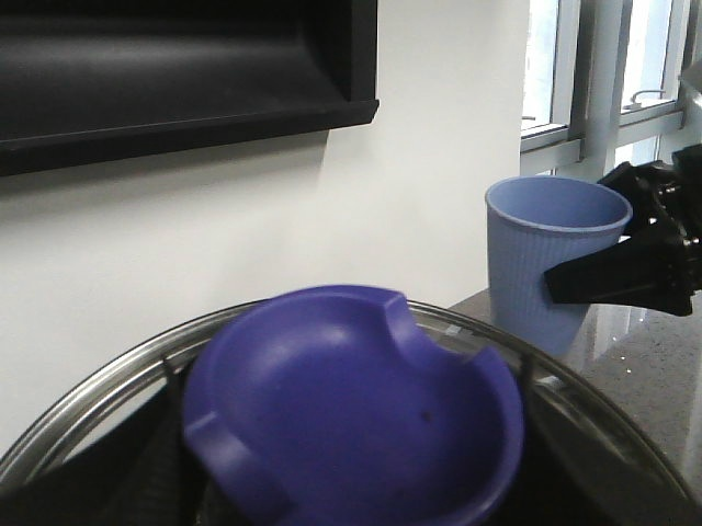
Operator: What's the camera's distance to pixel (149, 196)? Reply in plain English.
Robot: Close to 47 centimeters.
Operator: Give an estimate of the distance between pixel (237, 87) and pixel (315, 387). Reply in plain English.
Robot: Straight line: 39 centimeters.
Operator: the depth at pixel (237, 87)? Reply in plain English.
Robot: Close to 46 centimeters.
